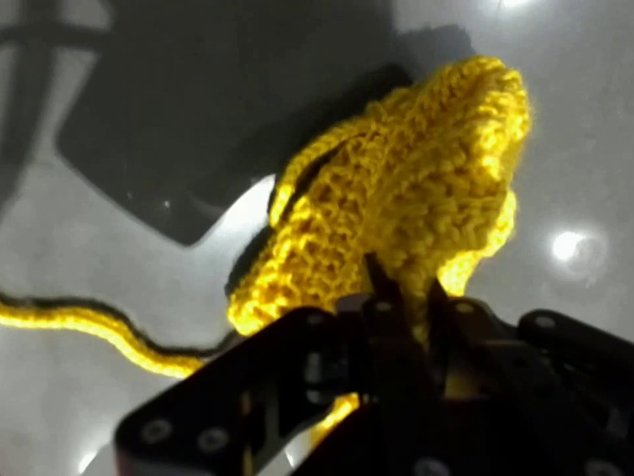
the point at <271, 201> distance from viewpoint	23.8 centimetres
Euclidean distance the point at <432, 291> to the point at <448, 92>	7.9 centimetres
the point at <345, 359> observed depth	12.1 centimetres
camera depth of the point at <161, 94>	21.2 centimetres
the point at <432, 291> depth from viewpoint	14.2 centimetres
